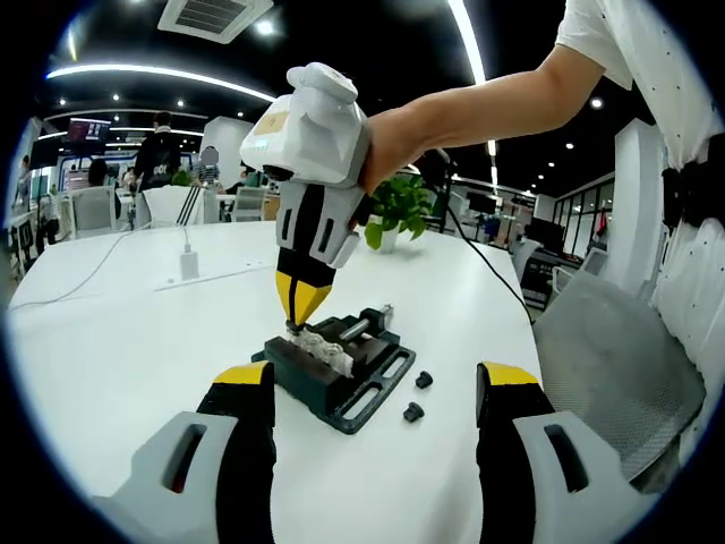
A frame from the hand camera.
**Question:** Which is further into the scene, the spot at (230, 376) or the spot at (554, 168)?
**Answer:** The spot at (554, 168).

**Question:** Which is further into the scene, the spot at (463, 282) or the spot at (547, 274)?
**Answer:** The spot at (547, 274).

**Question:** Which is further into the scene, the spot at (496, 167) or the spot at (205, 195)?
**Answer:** The spot at (496, 167).

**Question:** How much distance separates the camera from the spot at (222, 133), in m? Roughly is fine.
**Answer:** 4.3 m.

